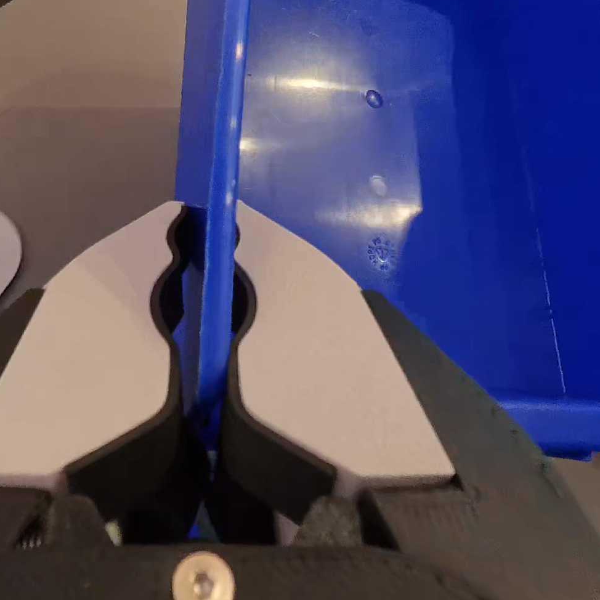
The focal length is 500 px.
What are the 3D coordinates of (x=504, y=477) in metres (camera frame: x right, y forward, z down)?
(0.024, 0.072, 0.021)

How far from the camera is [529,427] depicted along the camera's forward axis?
17.0 cm

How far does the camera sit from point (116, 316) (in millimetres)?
83

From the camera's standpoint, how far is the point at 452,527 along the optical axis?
0.065 meters

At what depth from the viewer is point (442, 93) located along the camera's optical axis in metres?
0.256

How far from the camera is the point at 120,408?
70 millimetres

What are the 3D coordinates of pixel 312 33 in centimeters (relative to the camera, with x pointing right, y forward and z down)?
(0.4, 22.4, -12.5)

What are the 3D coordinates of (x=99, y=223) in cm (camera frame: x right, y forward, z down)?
(-12.0, 27.4, -4.7)

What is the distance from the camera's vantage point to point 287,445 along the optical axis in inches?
2.74

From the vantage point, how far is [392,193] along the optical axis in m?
0.229

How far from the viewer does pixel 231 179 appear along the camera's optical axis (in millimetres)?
98

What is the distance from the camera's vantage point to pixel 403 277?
0.732ft
